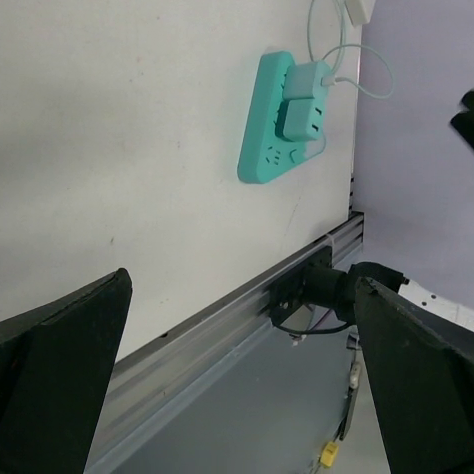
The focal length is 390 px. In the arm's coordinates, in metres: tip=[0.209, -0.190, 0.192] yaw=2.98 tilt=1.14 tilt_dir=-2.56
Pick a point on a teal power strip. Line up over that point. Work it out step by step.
Teal power strip: pixel (269, 154)
Going straight down, the gripper lands at: (2, 228)
Gap right in the image ≈ 0.266 m
Gap up in the image ≈ 0.044 m
Image right, in the arm's axes = (cos(yaw), sin(yaw)) = (cos(2.98), sin(2.98)) = (-0.987, 0.161)
Image up, in the arm's axes = (-sin(yaw), cos(yaw)) = (-0.161, -0.987)
Move = gap right · image right + gap up · image up = 0.266 · (-0.987, 0.161) + 0.044 · (-0.161, -0.987) = (-0.270, -0.001) m
New position = tip + move = (0.209, -0.190) + (-0.270, -0.001) = (-0.061, -0.191) m
Distance to move = √((-0.270)² + (-0.001)²) = 0.270 m
Lined up before the move (within 0.02 m)? 0.270 ≥ 0.02, so no
